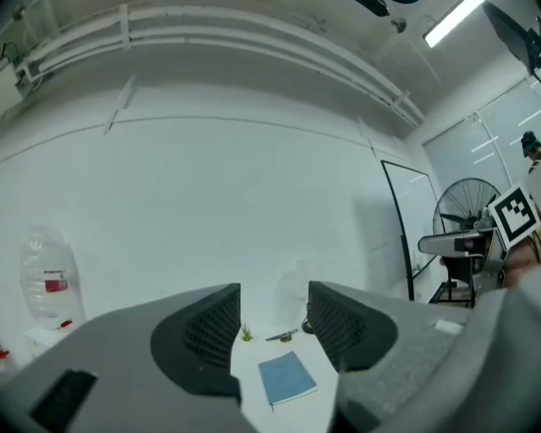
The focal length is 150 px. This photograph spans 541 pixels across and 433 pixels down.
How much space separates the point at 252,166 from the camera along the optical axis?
941mm

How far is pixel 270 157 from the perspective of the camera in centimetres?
99.9

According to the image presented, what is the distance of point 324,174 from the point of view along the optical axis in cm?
112.0

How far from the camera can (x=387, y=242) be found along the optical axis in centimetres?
118.8

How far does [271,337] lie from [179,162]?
43.80 inches

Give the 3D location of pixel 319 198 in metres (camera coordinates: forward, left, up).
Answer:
(1.046, -0.357, 0.132)

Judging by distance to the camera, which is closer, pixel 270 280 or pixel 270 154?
pixel 270 280

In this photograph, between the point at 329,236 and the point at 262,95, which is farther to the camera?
the point at 262,95

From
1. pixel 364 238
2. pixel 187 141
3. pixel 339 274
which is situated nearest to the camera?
pixel 187 141

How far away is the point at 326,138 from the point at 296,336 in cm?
152.9

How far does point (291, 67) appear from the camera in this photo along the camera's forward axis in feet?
4.813

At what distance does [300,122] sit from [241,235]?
1.114 m

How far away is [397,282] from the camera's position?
1.129 meters

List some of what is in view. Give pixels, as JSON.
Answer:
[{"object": "notebook", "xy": [287, 379]}]

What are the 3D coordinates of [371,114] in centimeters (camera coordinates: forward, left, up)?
(184.3, -165.7, 165.8)

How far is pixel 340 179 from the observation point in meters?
1.168

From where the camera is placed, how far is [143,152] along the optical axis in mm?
736

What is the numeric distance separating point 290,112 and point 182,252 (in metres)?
1.452
